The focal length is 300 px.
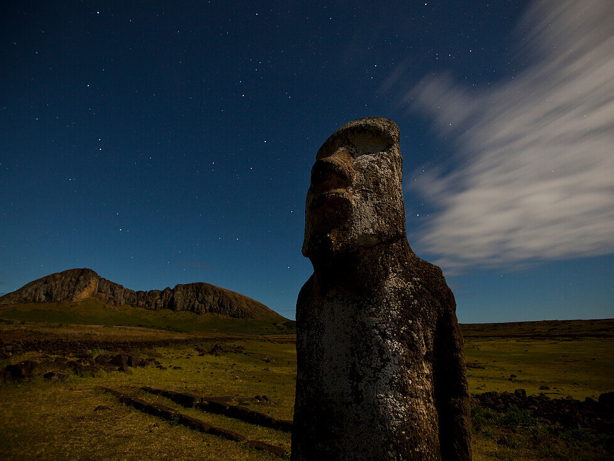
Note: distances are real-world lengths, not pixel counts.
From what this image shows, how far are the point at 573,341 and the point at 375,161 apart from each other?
6019 cm

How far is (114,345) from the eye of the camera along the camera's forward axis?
25736 millimetres

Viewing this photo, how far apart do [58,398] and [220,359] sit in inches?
655

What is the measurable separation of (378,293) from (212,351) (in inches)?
1252

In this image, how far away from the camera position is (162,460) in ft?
22.6

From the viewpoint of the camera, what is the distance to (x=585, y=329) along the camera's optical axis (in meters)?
73.8

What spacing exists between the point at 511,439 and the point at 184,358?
74.8 feet

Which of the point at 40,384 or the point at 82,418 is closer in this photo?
the point at 82,418

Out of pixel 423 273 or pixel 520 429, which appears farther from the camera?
pixel 520 429

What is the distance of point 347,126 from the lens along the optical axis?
3265 millimetres

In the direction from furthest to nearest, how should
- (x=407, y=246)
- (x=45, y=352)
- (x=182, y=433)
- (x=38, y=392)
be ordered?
1. (x=45, y=352)
2. (x=38, y=392)
3. (x=182, y=433)
4. (x=407, y=246)

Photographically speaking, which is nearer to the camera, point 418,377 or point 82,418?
point 418,377

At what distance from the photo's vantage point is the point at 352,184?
265cm

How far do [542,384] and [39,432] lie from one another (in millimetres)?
21759

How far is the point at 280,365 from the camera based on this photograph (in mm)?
24792

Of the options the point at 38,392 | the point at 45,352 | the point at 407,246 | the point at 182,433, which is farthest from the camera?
the point at 45,352

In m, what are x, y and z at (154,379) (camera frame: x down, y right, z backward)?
(7.30, -7.50, -15.14)

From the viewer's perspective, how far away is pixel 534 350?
3449 cm

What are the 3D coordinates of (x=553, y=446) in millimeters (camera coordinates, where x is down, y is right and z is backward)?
(5694, 6528, -8009)

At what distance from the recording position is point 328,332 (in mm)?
2626

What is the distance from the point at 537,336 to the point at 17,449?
7695cm

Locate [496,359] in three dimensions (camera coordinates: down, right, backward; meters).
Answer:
(12.06, 17.86, -28.43)

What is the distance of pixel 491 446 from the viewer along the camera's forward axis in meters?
8.25
